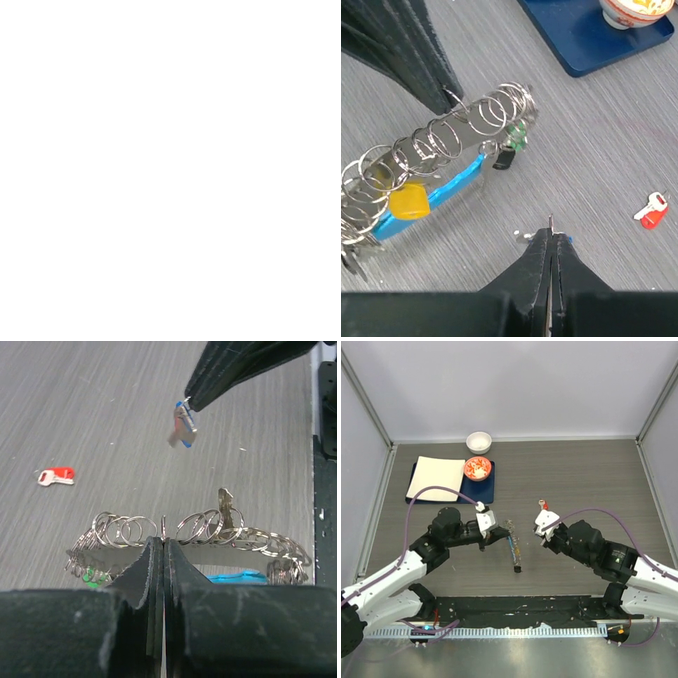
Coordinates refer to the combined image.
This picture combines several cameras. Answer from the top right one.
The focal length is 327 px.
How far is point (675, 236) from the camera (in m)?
0.405
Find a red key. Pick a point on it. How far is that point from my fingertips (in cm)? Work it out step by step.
Where the fingertips would meet: at (550, 238), depth ~ 14.9 cm
Red key: at (653, 210), depth ~ 40.2 cm
Forward = object depth - fingertip depth = 40.2 - 14.9 = 25.3 cm
Right of the fingertips ~ 12.2 cm
Down from the fingertips ~ -0.4 cm
Distance = sqrt(forward**2 + right**2 + down**2) = sqrt(25.3**2 + 12.2**2 + (-0.4)**2) = 28.1 cm
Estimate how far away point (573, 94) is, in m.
0.418
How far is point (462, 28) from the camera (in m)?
0.395
